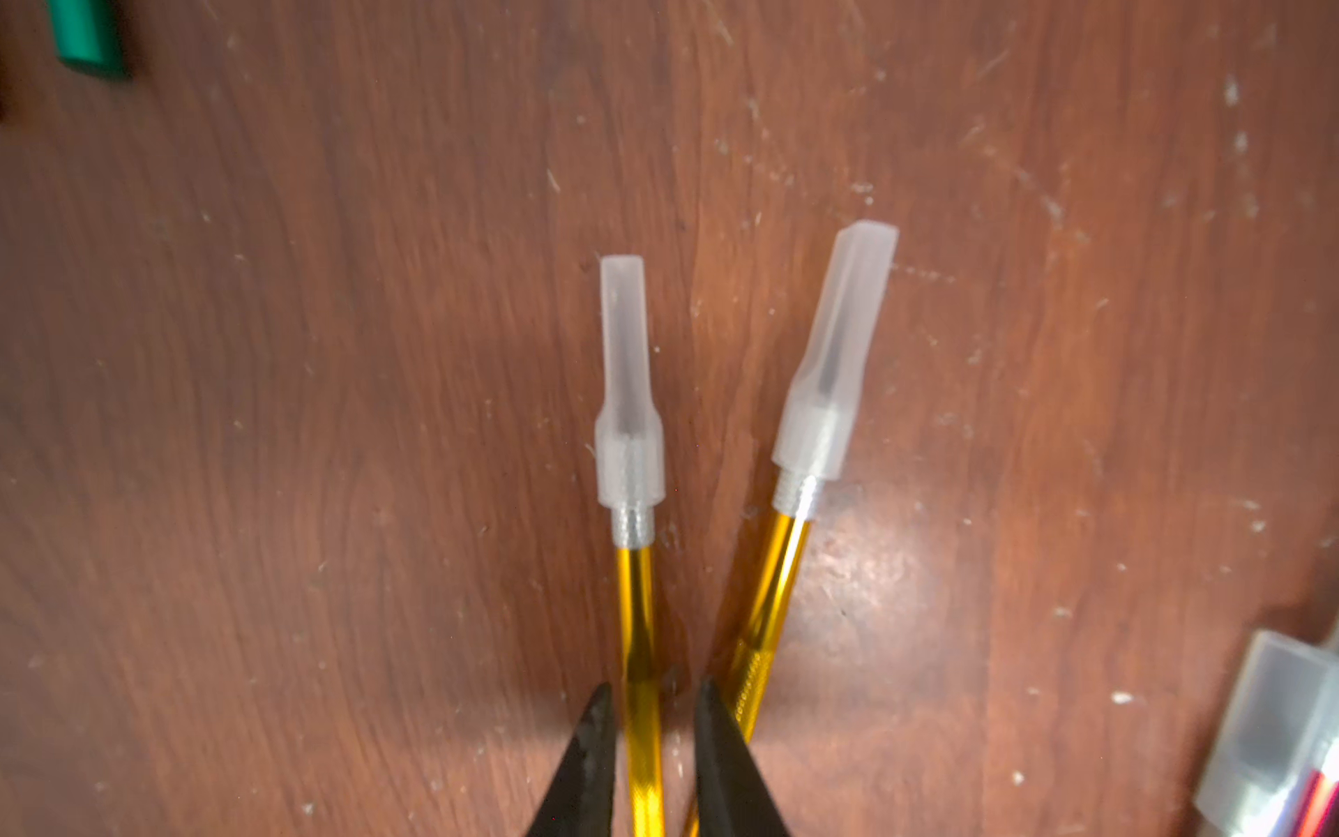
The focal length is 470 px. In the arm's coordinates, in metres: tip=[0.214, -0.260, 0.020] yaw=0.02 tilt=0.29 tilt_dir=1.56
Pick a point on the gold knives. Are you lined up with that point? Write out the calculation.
Gold knives: at (640, 637)
Going straight down, the gripper lands at: (658, 670)
Gap right in the picture ~ -0.004 m
Gap up in the picture ~ 0.010 m
Picture right, in the arm's axes = (cos(yaw), sin(yaw)) = (cos(0.02), sin(0.02)) = (1.000, 0.020)
Picture up, in the arm's axes = (-sin(yaw), cos(yaw)) = (-0.020, 1.000)
Move = gap right * picture right + gap up * picture up = -0.004 * (1.000, 0.020) + 0.010 * (-0.020, 1.000) = (-0.004, 0.010) m
Goal = tip + move = (0.214, -0.260) + (-0.004, 0.010) = (0.210, -0.250) m
Length of the move = sqrt((-0.004)**2 + 0.010**2) = 0.011 m
Lined up (within 0.02 m)? 0.011 < 0.02, so yes
